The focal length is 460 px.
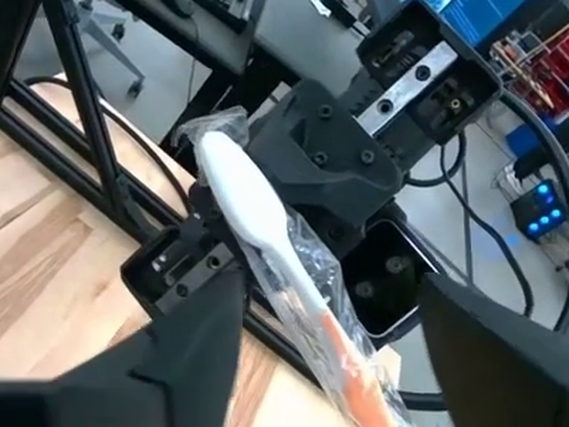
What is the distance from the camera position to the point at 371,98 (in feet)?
0.655

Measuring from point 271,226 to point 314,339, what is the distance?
0.034 meters

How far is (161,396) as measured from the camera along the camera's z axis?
58 mm

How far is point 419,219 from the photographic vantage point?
3402mm

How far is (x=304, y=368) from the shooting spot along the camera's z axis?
26.89 inches

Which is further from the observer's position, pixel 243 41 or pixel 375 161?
pixel 243 41

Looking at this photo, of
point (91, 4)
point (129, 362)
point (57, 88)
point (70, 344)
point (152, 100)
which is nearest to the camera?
point (129, 362)

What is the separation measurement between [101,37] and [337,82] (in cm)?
148.7

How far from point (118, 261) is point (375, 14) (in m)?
0.863

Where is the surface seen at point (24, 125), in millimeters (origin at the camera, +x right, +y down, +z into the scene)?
(-347, -118, 613)

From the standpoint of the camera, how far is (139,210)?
0.636 m

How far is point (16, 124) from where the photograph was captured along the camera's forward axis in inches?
23.75

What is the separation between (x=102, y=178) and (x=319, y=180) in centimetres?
50.3

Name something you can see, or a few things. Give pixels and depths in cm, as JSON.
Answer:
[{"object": "orange handle", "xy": [362, 393], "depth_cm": 12.7}]

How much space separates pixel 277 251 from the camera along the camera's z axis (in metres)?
0.117

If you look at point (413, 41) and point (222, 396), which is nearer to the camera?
point (222, 396)

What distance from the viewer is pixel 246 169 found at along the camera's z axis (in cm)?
11.6

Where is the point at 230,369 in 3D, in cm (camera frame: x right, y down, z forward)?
(-1.1, 3.2, 9.3)
